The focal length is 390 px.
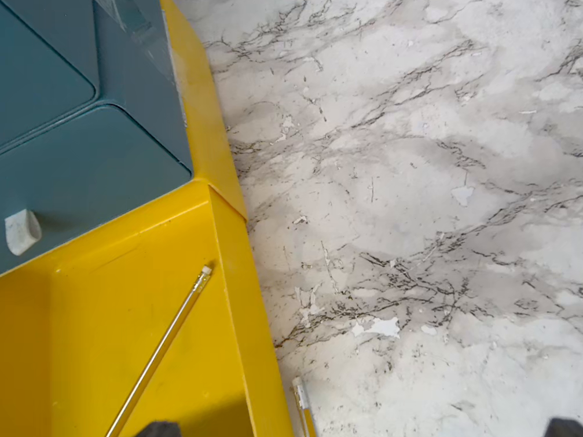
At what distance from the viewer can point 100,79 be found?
20.3cm

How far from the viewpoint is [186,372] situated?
0.297 metres

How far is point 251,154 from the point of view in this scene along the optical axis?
35.6cm

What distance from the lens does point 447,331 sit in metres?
0.243

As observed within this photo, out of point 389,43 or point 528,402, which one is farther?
point 389,43

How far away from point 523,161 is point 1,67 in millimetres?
299

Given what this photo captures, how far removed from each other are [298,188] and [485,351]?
0.181 meters

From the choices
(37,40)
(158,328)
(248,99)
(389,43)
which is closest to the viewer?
(37,40)

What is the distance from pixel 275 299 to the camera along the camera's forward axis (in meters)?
0.297

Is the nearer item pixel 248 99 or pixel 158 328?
pixel 158 328

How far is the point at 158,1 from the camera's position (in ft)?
1.098

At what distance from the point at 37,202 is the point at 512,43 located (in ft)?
1.166

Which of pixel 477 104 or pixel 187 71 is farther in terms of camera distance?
pixel 187 71

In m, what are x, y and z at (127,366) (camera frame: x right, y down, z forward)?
(-0.121, 0.105, 0.316)

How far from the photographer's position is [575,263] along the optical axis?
8.98 inches

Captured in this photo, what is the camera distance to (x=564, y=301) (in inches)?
8.79

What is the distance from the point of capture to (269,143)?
35.4cm

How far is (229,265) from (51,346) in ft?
0.620

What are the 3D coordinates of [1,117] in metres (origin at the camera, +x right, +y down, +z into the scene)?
(-0.126, -0.042, 0.195)

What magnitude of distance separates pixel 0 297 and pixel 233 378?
0.602 feet

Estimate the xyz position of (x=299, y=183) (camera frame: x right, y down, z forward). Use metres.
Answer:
(0.009, -0.027, 0.327)

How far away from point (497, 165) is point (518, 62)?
91mm

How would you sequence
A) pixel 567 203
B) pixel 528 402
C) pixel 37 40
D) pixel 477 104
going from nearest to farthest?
pixel 37 40
pixel 528 402
pixel 567 203
pixel 477 104
